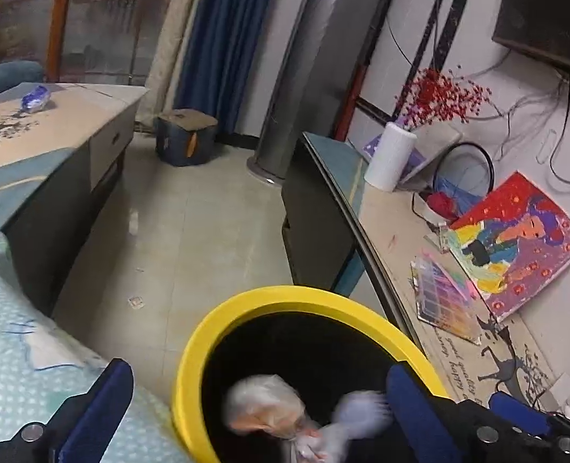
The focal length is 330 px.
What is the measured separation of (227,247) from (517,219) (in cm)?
97.7

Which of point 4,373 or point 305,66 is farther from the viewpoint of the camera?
point 305,66

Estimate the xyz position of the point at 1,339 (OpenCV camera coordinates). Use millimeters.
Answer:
(-173, 60, 136)

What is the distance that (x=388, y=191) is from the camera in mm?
955

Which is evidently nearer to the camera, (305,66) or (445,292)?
(445,292)

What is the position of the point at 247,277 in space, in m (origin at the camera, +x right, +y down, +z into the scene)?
(-0.131, 0.158, 1.126)

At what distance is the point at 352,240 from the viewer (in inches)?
28.09

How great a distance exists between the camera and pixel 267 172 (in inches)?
71.17

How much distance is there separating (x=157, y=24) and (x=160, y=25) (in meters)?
0.023

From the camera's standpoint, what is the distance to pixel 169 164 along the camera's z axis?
5.416 ft

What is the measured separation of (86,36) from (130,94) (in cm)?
117.5

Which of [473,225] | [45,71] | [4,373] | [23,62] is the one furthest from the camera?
[45,71]

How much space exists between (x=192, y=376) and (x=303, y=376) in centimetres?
20.2

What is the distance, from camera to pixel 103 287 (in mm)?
885

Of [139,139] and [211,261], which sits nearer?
[211,261]

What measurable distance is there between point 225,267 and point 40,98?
2.968 ft

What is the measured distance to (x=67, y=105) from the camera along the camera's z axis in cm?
93.1

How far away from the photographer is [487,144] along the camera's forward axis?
2.663ft

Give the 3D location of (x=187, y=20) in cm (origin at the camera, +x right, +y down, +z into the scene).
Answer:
(-50.7, -120.5, 150.8)

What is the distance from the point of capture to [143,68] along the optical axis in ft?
6.241

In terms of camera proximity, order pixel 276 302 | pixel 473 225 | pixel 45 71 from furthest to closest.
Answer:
pixel 45 71
pixel 473 225
pixel 276 302

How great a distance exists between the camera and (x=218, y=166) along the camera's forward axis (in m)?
1.788

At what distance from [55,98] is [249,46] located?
110.4cm
